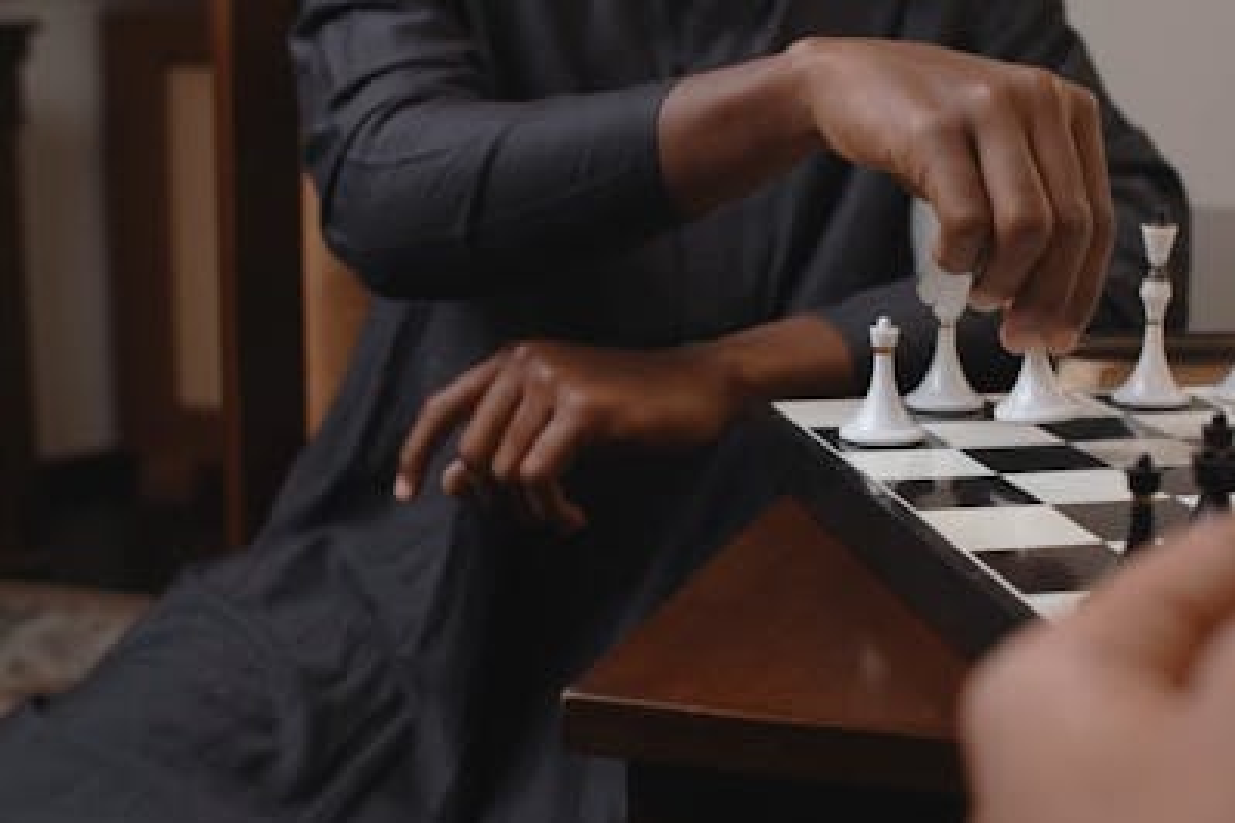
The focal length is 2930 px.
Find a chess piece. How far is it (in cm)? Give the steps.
Location: (948, 314)
Edge pixels: (923, 202), (951, 413)
Span in pixels = sqrt((951 - 923)^2 + (413 - 202)^2) = 213 px
Real span: about 8.3 cm
Depth = focal length * real span / span in pixels = 2930 * 8.3 / 213 = 114.2 cm
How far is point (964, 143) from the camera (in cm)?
97.3
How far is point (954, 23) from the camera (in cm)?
137.8
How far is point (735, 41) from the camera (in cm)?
133.1
